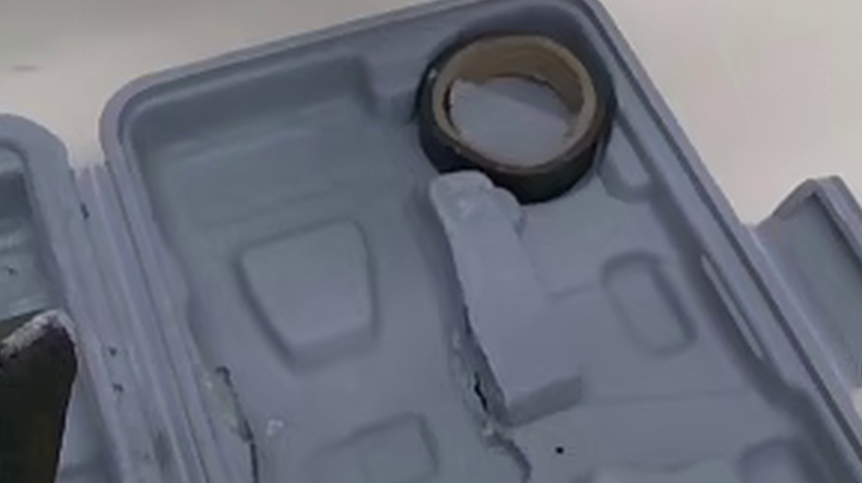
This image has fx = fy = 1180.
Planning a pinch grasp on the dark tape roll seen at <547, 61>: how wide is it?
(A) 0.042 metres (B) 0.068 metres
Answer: A
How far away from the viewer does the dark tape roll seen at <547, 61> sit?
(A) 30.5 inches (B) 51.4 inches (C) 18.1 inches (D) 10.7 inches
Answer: D
